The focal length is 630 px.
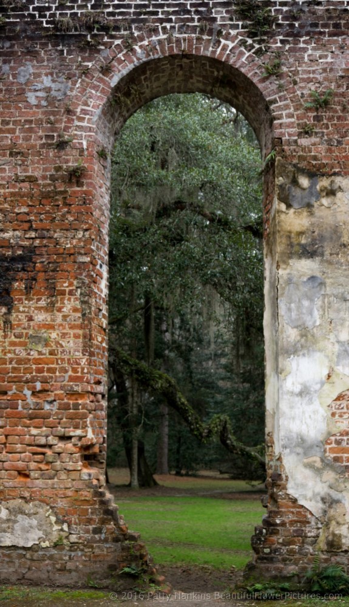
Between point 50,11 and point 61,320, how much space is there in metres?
3.13

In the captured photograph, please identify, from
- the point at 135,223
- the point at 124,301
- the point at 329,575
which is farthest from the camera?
the point at 124,301

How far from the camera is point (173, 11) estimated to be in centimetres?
629

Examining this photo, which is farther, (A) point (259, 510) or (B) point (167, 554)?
(A) point (259, 510)

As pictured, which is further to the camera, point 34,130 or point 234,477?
point 234,477

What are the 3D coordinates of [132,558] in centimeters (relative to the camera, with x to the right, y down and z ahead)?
(-38, 225, 558)

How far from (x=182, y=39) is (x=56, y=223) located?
223cm

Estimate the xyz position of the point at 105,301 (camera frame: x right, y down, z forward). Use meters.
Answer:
(-0.70, -0.02, 6.45)

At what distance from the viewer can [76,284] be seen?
5.94m

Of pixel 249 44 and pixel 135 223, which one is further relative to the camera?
pixel 135 223

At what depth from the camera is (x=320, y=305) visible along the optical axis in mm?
5906

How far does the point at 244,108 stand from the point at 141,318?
39.1ft

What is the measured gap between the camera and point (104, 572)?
553 cm

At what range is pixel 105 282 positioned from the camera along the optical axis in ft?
21.1

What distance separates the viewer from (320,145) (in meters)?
6.07

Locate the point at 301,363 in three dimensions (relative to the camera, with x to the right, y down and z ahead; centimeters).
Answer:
(117, 55, 584)

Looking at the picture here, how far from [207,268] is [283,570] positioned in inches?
302

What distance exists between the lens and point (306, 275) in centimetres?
594

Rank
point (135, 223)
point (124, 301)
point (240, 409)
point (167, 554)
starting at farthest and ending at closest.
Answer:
point (240, 409)
point (124, 301)
point (135, 223)
point (167, 554)

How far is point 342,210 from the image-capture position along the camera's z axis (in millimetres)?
5996

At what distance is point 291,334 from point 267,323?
1.68 feet

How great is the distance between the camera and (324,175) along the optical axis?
604 cm

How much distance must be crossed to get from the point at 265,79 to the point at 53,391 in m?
3.63
